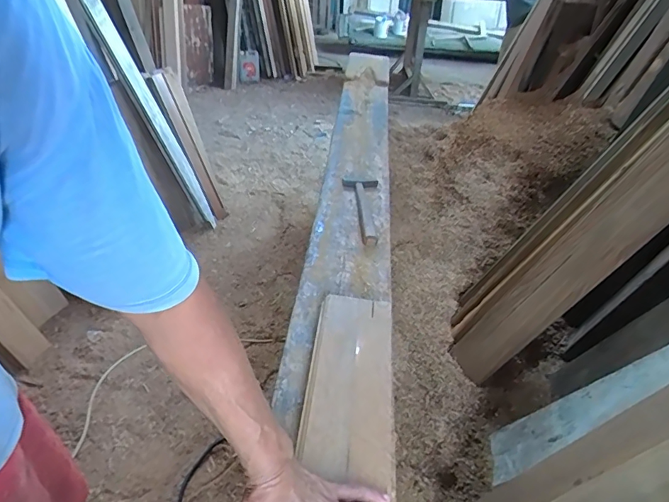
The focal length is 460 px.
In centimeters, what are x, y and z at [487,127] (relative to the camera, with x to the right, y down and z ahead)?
(52.3, -41.9, 155.6)

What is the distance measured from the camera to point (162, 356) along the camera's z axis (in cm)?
42.2

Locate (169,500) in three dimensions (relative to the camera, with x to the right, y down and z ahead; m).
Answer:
(-0.405, 0.609, 1.116)

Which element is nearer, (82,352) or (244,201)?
(82,352)

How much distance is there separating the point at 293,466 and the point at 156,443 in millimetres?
909

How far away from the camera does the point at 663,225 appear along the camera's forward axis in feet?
3.10

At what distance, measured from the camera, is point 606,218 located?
999 mm

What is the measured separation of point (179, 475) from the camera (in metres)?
1.17

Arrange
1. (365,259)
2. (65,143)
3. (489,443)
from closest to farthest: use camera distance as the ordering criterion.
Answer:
1. (65,143)
2. (365,259)
3. (489,443)

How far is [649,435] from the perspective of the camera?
0.64 m

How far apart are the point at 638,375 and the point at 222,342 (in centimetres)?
70.4

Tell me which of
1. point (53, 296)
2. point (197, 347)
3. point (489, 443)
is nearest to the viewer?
point (197, 347)

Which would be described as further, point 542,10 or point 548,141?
point 548,141

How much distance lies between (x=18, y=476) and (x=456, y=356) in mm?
957

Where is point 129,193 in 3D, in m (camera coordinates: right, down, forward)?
(-0.141, -0.040, 0.314)

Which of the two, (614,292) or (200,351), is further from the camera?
(614,292)

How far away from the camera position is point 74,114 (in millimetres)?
258

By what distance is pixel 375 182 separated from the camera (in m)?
1.17

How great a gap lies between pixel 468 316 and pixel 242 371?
88.4 centimetres

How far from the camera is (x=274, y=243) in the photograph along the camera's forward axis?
2.01 meters

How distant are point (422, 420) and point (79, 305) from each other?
126.6cm

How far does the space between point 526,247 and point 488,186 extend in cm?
27.1

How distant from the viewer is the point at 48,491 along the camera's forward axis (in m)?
0.64
